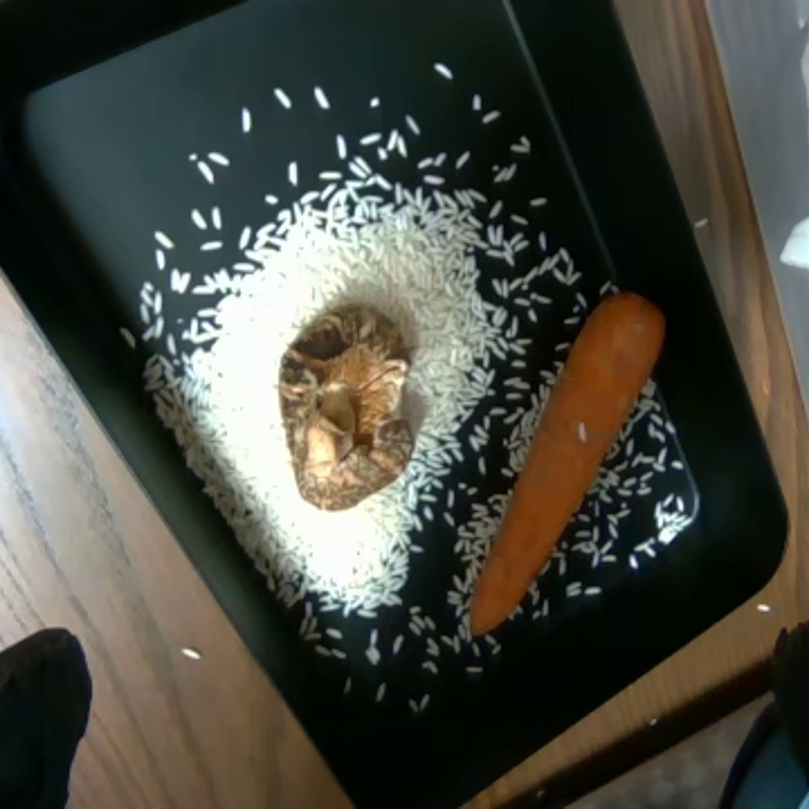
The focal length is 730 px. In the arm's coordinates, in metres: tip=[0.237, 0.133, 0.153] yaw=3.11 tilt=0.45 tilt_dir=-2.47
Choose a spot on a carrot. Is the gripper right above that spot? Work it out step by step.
Carrot: at (621, 338)
Spot straight below the gripper: (266, 430)
Gap right in the image ≈ 0.117 m
Gap up in the image ≈ 0.031 m
Image right, in the arm's axes = (cos(yaw), sin(yaw)) = (cos(3.11), sin(3.11)) = (-1.000, 0.032)
Image up, in the arm's axes = (-sin(yaw), cos(yaw)) = (-0.032, -1.000)
Move = gap right × image right + gap up × image up = 0.117 × (-1.000, 0.032) + 0.031 × (-0.032, -1.000) = (-0.118, -0.027) m
Goal = tip + move = (0.237, 0.133) + (-0.118, -0.027) = (0.119, 0.106) m
Distance to move = √((-0.118)² + (-0.027)²) = 0.121 m
Lined up (within 0.02 m)? 0.121 ≥ 0.02, so no
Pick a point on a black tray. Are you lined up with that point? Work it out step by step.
Black tray: at (12, 48)
Spot straight below the gripper: (266, 430)
Gap right in the image ≈ -0.063 m
Gap up in the image ≈ 0.107 m
Image right, in the arm's axes = (cos(yaw), sin(yaw)) = (cos(3.11), sin(3.11)) = (-1.000, 0.032)
Image up, in the arm's axes = (-sin(yaw), cos(yaw)) = (-0.032, -1.000)
Move = gap right × image right + gap up × image up = -0.063 × (-1.000, 0.032) + 0.107 × (-0.032, -1.000) = (0.060, -0.109) m
Goal = tip + move = (0.237, 0.133) + (0.060, -0.109) = (0.297, 0.024) m
Distance to move = √(0.060² + (-0.109)²) = 0.124 m
Lined up (within 0.02 m)? 0.124 ≥ 0.02, so no
